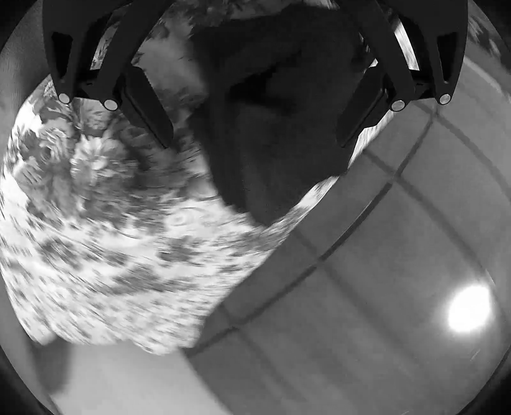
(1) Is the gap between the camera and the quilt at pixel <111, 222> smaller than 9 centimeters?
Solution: No
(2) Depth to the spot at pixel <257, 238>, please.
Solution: About 49.6 centimeters
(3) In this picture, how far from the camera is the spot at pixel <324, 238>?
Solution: About 60.3 centimeters
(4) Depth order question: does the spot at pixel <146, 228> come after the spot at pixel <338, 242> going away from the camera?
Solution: No
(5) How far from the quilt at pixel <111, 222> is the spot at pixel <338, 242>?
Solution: About 59.7 centimeters
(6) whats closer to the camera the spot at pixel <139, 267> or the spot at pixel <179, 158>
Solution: The spot at pixel <179, 158>
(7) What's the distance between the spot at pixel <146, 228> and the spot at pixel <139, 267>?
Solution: About 10.1 centimeters
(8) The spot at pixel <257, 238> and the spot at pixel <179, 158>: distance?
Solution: About 33.6 centimeters
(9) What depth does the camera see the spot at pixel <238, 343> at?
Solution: About 60.6 centimeters
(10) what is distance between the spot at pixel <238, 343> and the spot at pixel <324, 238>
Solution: About 51.0 centimeters
